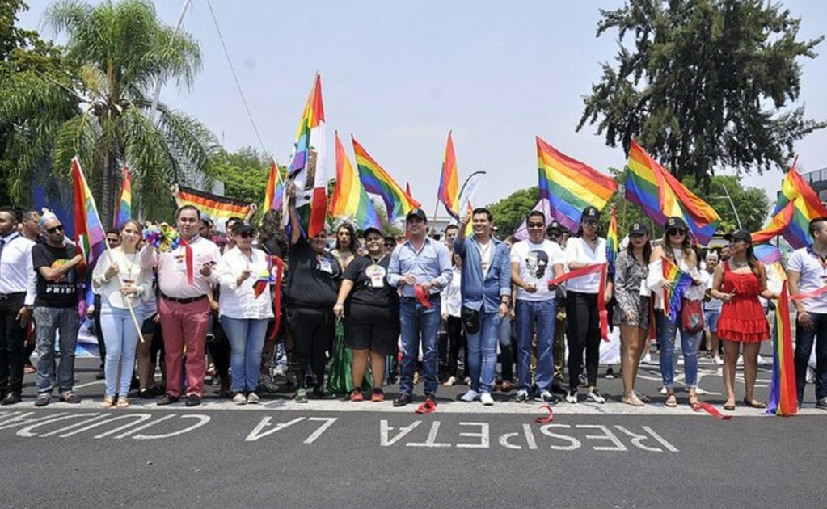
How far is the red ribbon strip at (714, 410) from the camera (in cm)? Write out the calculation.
Opposite edges: (693, 405), (731, 417)
Physical size ≈ 37.1 cm
Size in the image = √((731 - 693)² + (417 - 405)²) = 40 px
Focal length ≈ 730 px
Distance = focal length × physical size / size in the image = 730 × 37.1 / 40 = 677.1 cm
